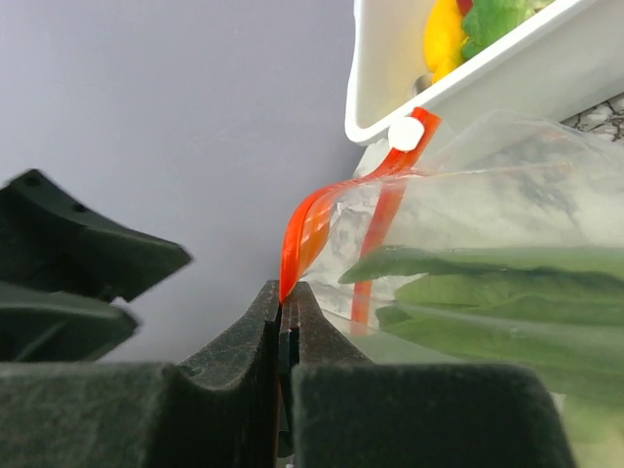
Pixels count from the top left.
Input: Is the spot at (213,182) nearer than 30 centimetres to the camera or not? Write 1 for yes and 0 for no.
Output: 0
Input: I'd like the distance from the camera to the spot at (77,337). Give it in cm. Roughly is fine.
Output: 19
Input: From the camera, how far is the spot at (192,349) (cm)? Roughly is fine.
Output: 75
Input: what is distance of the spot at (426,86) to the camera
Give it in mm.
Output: 513
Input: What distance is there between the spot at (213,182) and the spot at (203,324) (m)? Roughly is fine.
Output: 0.26
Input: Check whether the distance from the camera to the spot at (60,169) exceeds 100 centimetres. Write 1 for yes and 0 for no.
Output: 0
